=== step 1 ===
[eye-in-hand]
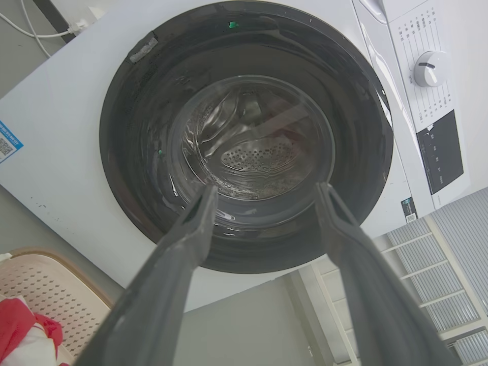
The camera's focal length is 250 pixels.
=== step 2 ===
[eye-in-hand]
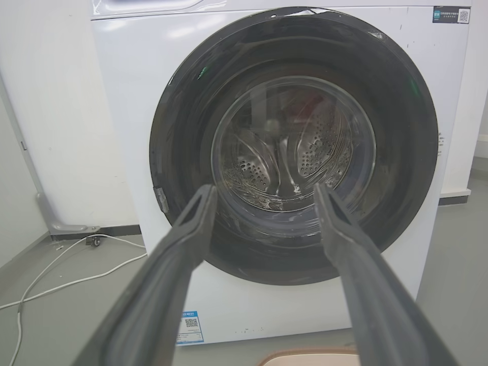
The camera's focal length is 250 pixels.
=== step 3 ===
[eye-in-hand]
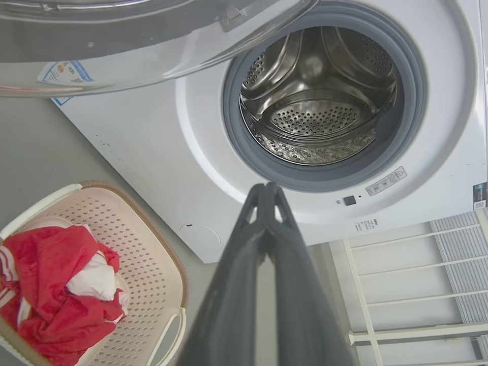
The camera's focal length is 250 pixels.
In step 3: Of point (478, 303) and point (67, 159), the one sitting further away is point (478, 303).
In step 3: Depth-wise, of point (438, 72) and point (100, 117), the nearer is point (438, 72).
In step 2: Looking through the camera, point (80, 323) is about 78.7 cm away.
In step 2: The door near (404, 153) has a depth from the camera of 40.5 cm.
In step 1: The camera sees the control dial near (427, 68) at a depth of 35.6 cm.
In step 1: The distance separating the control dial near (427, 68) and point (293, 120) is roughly 22.9 cm.
